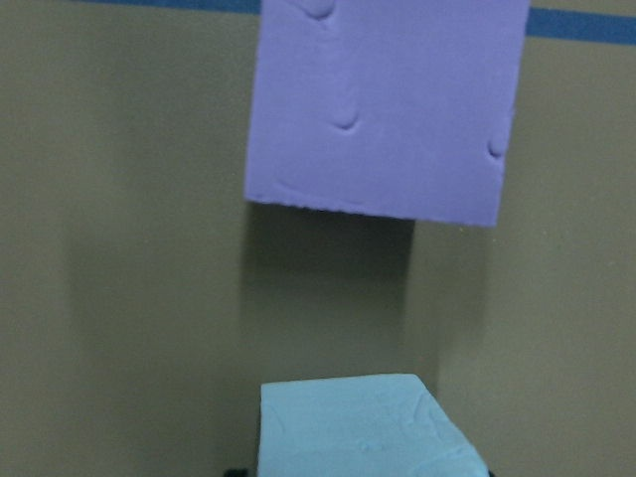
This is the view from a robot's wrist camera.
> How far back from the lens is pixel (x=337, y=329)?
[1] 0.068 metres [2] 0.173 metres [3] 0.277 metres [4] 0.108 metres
2
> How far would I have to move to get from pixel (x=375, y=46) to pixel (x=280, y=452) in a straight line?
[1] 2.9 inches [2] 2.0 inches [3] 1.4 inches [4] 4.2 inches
4
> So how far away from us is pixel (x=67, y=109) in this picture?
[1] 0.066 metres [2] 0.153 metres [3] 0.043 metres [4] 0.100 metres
2
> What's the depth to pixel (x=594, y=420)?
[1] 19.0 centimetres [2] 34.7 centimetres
1
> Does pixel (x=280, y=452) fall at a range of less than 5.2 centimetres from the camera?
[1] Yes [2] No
2
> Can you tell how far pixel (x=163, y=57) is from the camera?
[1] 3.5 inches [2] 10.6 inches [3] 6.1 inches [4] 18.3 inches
3
